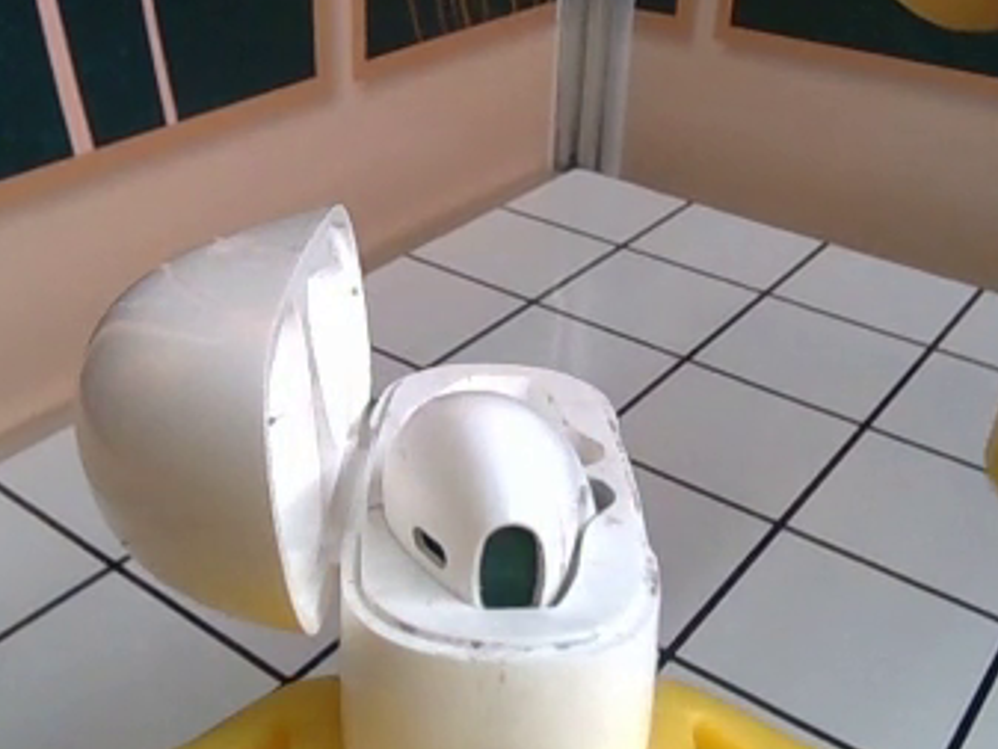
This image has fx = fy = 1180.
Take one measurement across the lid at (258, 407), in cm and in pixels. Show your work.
Physical span ≈ 1.9 cm
Edges: (81, 372), (354, 427)
Apparent span = √((354 - 81)² + (427 - 372)²) = 278 px
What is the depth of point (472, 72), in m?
0.807
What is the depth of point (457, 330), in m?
0.655
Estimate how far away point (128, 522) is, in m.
0.075
